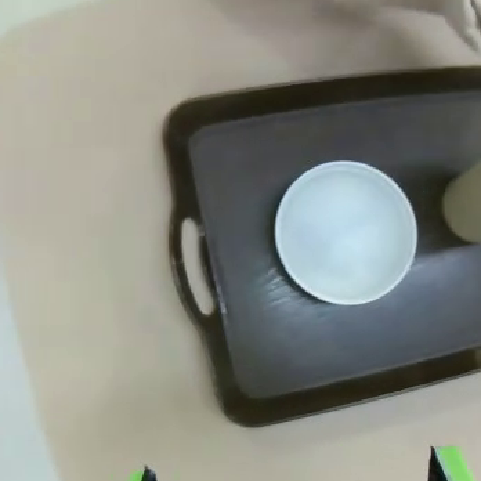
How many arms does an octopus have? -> Eight
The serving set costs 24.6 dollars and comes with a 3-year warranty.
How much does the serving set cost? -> 24.6 dollars
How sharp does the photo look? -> The photo looks soft and somewhat blurry.
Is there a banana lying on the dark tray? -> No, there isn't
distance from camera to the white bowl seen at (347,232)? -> about 42.9cm
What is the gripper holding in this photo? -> Nothing
